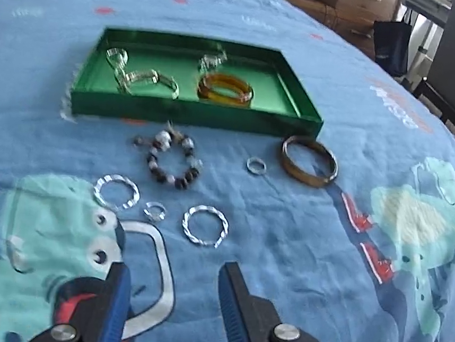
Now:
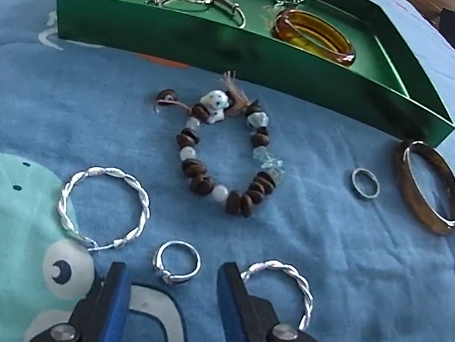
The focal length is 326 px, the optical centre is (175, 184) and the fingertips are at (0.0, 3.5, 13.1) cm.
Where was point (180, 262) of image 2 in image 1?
[156, 211]
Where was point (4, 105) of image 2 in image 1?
[54, 153]
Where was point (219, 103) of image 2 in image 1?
[166, 139]
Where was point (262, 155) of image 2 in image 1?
[191, 160]
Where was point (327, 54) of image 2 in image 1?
[233, 100]
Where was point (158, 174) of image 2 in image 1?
[139, 176]
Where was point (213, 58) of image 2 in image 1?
[161, 114]
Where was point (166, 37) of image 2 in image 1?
[133, 108]
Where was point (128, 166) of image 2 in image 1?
[124, 174]
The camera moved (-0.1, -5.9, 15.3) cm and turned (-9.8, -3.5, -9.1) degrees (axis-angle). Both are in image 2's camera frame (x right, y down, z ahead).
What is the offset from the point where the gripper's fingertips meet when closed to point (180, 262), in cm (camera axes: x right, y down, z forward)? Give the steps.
Match in image 1: (156, 211)
Lens distortion: small
Corrected for the turn = (156, 211) rotated by (9.8, 3.5, 9.1) degrees = (176, 154)
Shift in y = 154 - 262 = -108 px
Pixels from centre = 154 - 184 = -30 px
Depth = (focal length * move down - pixels from centre * move ahead) / shift = (326 * (-5.9) - (-30) * 15.3) / (-108) = (-1923.4 - (-459)) / (-108) = -1464.4 / (-108) = 13.6 cm
Right of the camera = (x - centre x) * depth / focal length = (180 - 175) * 13.6 / 326 = 0.2 cm
Down from the camera = (y - centre y) * depth / focal length = (262 - 184) * 13.6 / 326 = 3.3 cm
Offset = (right, down, depth) - fingertips = (0.2, 3.3, 13.6) - (0.0, 3.5, 13.1) = (0.2, -0.2, 0.5) cm
Is that point where the fingertips would close? yes
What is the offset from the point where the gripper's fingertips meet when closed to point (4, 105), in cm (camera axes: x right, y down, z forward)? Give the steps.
Match in image 1: (54, 153)
Lens distortion: too large to triangulate
Estimated depth ≈ 15.4 cm
Right of the camera ≈ -9.1 cm
Down from the camera ≈ -4.2 cm
Offset = (right, down, depth) - fingertips = (-9.1, -4.2, 15.4) - (0.0, 3.5, 13.1) = (-9.1, -7.7, 2.3) cm
Is that point where the fingertips would close? no
